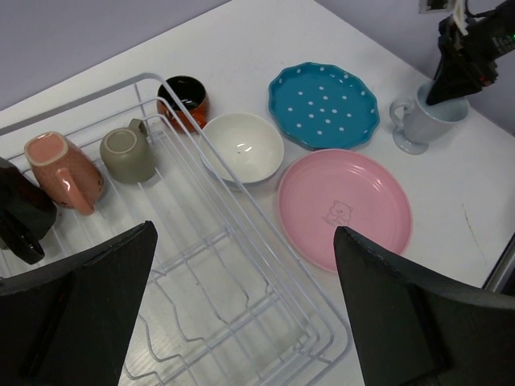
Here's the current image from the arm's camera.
**Suppose the image were accidentally flipped horizontally. Would the grey-beige mug at (125, 152) then show up to the right or left of the black mug at (27, 211)?**
left

**Suppose the right arm holds the pink mug at (67, 174) and the left arm holds the teal plate at (323, 106), each across its width. Which arm has its fingers farther apart, right arm or left arm?**
left arm

**Which should a helper touch first if told to work through the objects from right to left in this photo, the grey-beige mug at (125, 152) or the black mug at (27, 211)?**
the grey-beige mug

